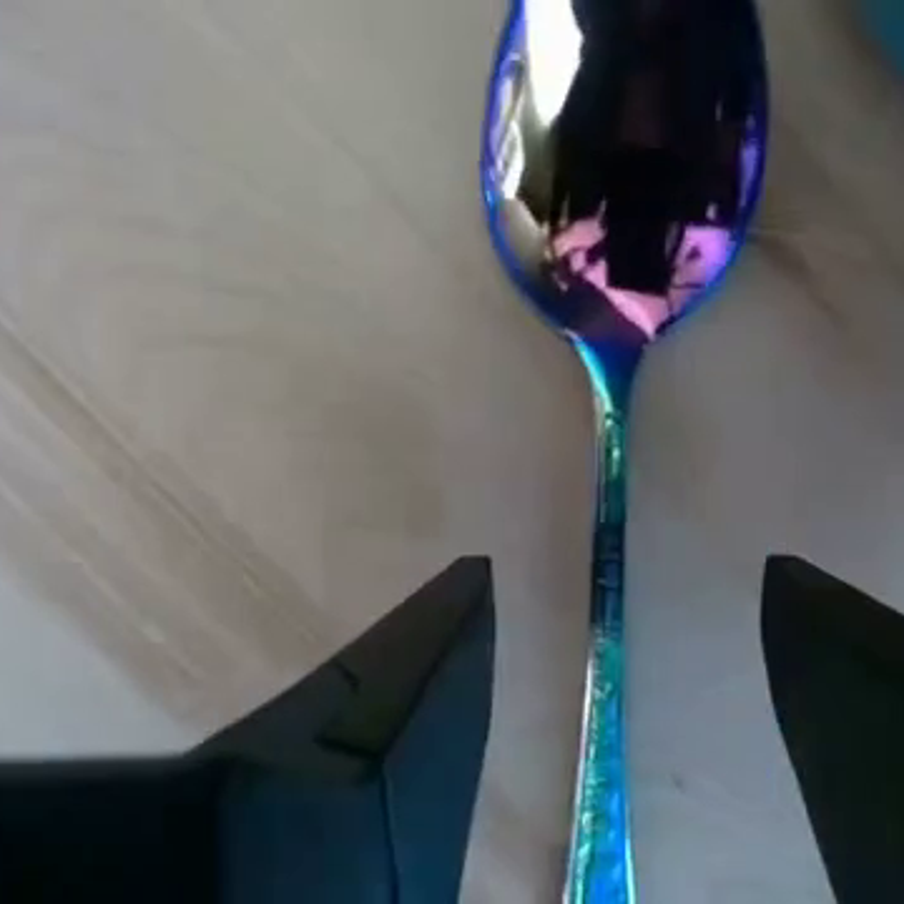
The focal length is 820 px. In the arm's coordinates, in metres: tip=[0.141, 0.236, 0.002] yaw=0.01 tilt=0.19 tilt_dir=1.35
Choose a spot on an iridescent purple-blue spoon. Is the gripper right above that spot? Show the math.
Iridescent purple-blue spoon: pixel (624, 174)
Spot straight below the gripper: (629, 560)
Error right in the image ≈ -0.002 m
Error up in the image ≈ 0.053 m
Image right, in the arm's axes = (cos(yaw), sin(yaw)) = (cos(0.01), sin(0.01)) = (1.000, 0.010)
Image up, in the arm's axes = (-sin(yaw), cos(yaw)) = (-0.010, 1.000)
Move = error right · image right + error up · image up = -0.002 · (1.000, 0.010) + 0.053 · (-0.010, 1.000) = (-0.003, 0.053) m
New position = tip + move = (0.141, 0.236) + (-0.003, 0.053) = (0.138, 0.289) m
Length of the move = √((-0.003)² + 0.053²) = 0.053 m
Lined up (within 0.02 m)? 0.053 ≥ 0.02, so no
